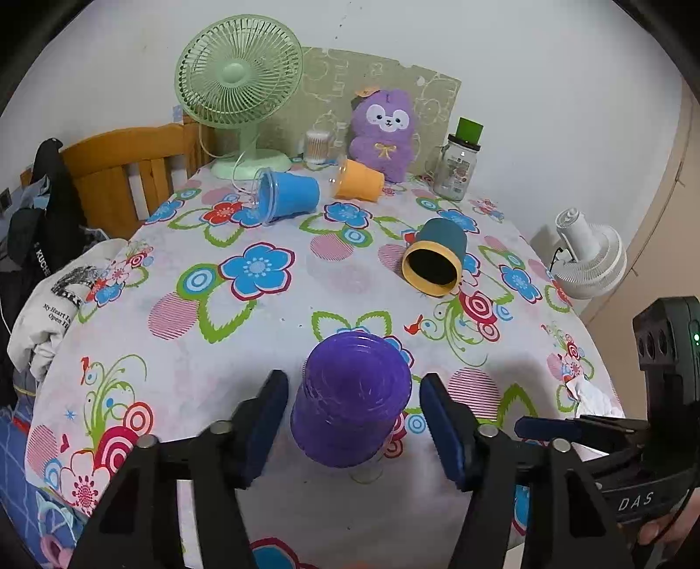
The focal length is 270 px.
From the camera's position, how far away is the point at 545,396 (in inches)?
8.75

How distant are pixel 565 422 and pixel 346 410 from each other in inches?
6.96

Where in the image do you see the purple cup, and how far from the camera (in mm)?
(352, 401), 117 mm

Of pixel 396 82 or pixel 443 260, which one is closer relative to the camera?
pixel 443 260

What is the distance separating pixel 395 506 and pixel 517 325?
254 millimetres

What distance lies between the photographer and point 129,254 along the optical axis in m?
0.264

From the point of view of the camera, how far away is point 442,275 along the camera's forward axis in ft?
1.023

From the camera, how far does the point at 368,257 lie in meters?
0.326

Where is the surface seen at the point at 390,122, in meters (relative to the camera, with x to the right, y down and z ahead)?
(0.079, -0.379, 0.460)

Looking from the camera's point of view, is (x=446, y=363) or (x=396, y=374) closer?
(x=396, y=374)

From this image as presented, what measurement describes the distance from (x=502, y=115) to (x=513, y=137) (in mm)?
74

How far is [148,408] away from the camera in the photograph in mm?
155

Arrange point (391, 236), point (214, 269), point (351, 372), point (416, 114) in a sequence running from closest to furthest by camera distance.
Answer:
point (351, 372) < point (214, 269) < point (391, 236) < point (416, 114)

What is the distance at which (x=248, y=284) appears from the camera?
0.865ft

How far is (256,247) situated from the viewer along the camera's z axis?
1.011 feet

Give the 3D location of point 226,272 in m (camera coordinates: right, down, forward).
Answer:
(-0.137, -0.036, 0.271)

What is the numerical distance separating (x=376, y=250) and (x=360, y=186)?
141 mm

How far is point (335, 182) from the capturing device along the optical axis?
0.429 meters

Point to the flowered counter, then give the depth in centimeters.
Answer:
(271,333), 22.9 centimeters
